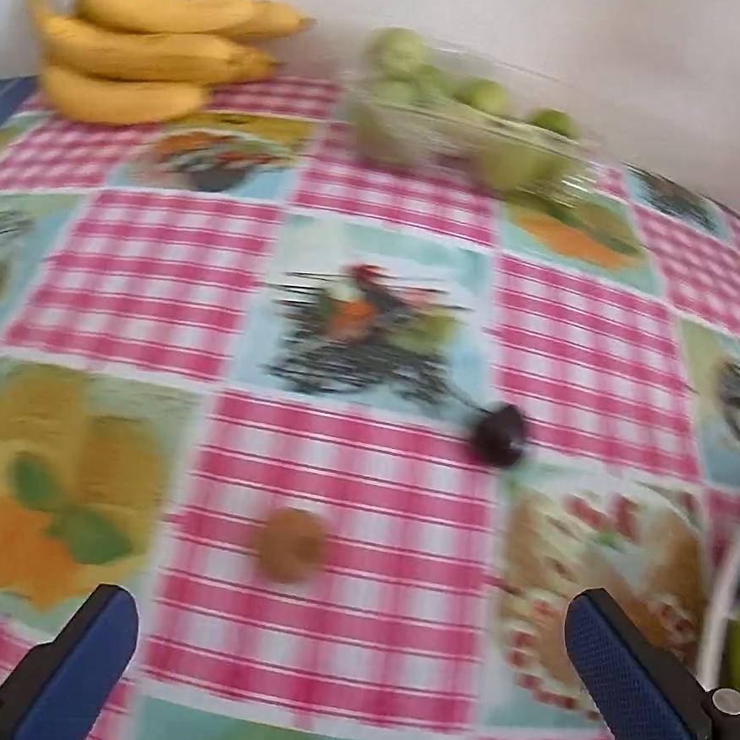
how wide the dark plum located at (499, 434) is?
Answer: 2.5 centimeters
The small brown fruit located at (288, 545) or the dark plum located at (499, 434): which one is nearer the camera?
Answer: The small brown fruit
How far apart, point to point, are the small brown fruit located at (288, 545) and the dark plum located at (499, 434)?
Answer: 9.4 centimeters
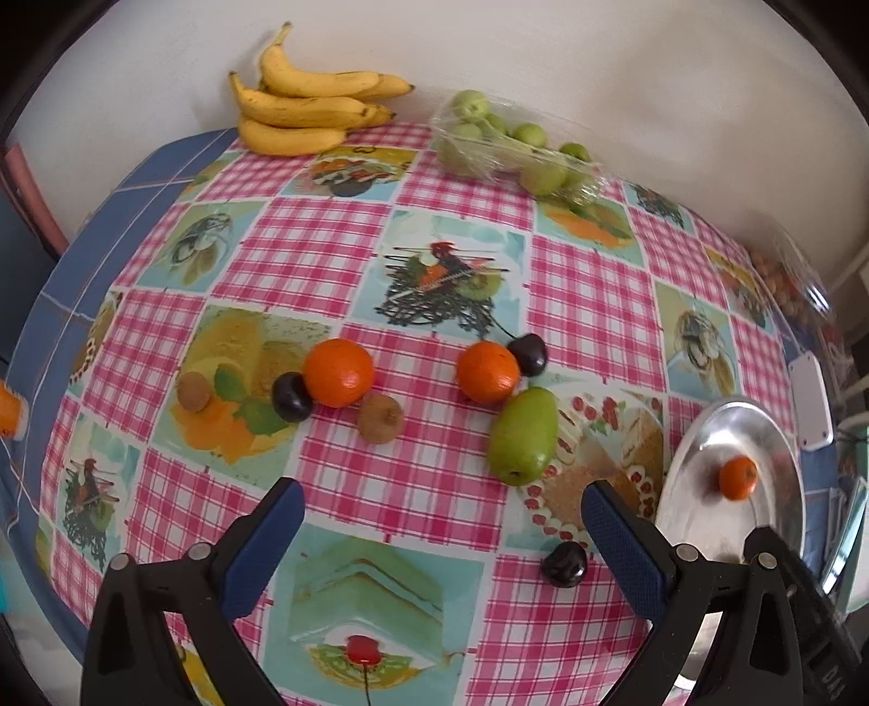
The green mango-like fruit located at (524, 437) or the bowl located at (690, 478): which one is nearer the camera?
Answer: The green mango-like fruit
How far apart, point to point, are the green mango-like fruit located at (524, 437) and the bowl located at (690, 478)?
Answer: 15.0 centimeters
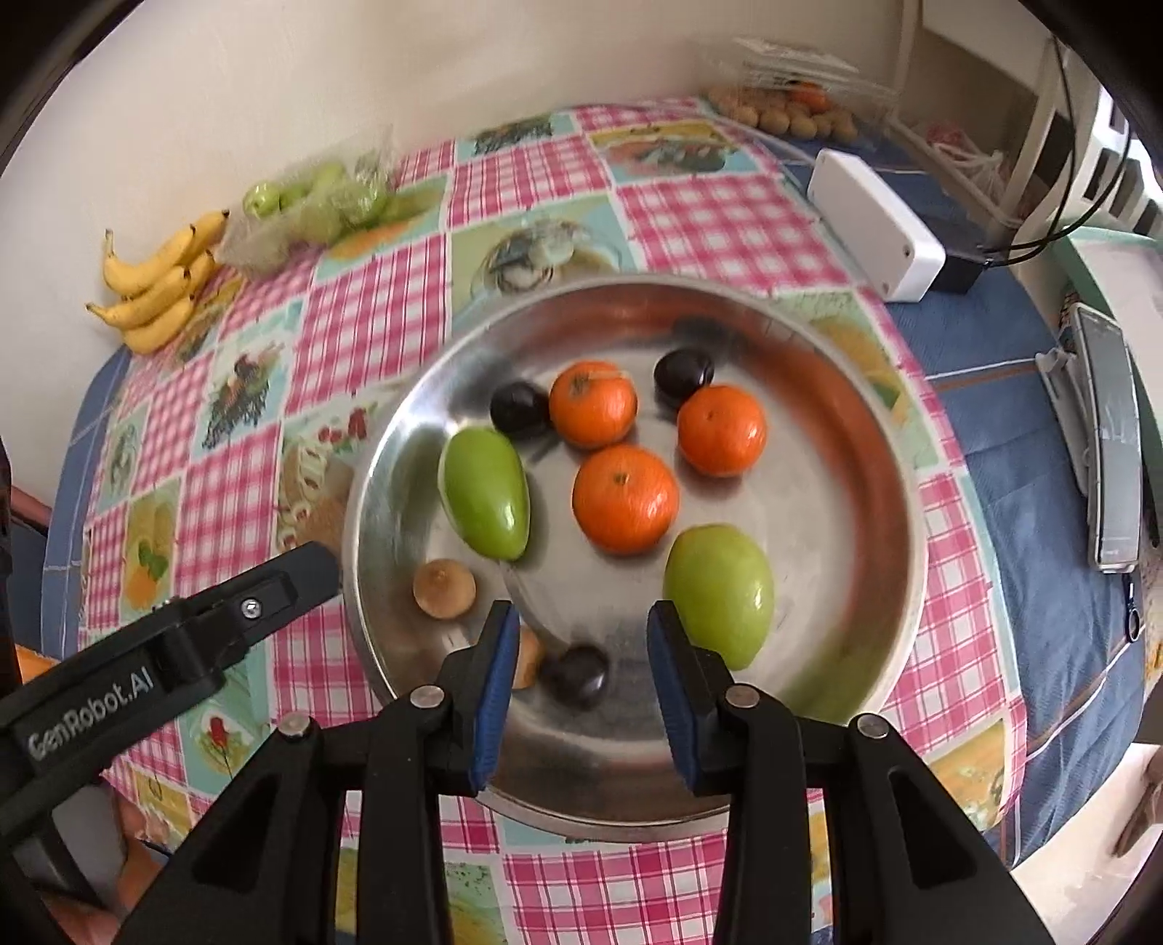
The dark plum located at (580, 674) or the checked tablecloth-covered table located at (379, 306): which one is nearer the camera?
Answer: The dark plum
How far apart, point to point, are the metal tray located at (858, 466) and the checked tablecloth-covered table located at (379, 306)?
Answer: 28.8 centimeters
